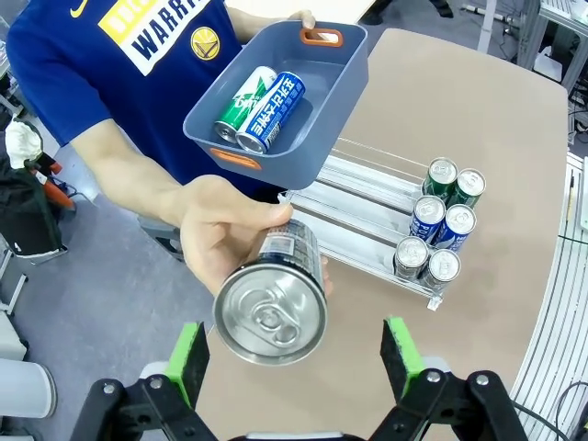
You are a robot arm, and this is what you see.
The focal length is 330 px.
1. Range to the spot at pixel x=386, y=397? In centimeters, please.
Depth: 53.2 cm.
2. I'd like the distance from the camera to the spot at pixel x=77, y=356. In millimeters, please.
1583 mm, roughly.
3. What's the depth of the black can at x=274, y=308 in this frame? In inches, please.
That's 7.6 in.
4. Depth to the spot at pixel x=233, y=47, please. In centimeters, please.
The camera is 57.1 cm from the spot at pixel x=233, y=47.
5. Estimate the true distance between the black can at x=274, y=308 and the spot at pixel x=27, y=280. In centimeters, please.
I'd say 267.2 cm.
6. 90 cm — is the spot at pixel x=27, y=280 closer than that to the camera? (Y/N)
N
